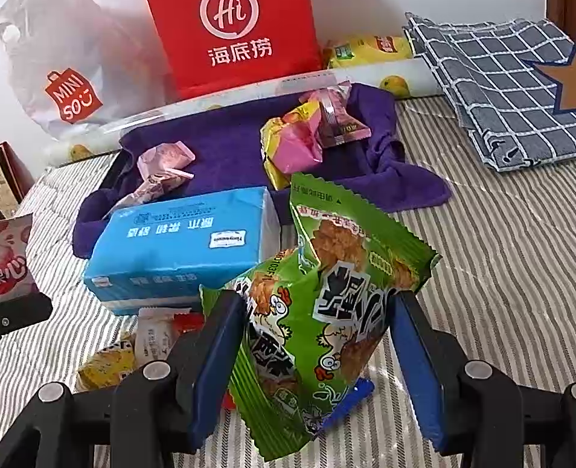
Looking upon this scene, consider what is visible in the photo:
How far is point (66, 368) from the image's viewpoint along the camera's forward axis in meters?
0.28

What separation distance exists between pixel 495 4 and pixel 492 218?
0.48 meters

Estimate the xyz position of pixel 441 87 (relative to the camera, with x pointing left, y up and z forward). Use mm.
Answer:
(-210, 200, 452)

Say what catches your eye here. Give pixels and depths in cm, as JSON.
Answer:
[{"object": "green snack bag", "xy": [329, 323], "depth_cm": 10.2}]

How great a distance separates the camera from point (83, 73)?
18.16 inches

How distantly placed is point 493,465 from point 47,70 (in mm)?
642

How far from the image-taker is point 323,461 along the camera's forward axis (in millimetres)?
197

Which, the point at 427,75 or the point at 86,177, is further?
the point at 86,177

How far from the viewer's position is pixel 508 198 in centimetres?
31.0

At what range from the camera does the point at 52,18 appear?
383 mm

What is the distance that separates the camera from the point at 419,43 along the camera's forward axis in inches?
17.61

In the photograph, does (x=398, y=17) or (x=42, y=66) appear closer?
(x=42, y=66)

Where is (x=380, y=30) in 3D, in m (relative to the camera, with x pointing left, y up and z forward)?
(-0.156, 0.351, 0.560)

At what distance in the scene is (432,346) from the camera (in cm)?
8.5

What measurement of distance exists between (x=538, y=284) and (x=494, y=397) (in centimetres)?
23.4

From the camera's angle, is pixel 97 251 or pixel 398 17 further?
pixel 398 17

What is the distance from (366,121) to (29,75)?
527 millimetres

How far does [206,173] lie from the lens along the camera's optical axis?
1.413 ft
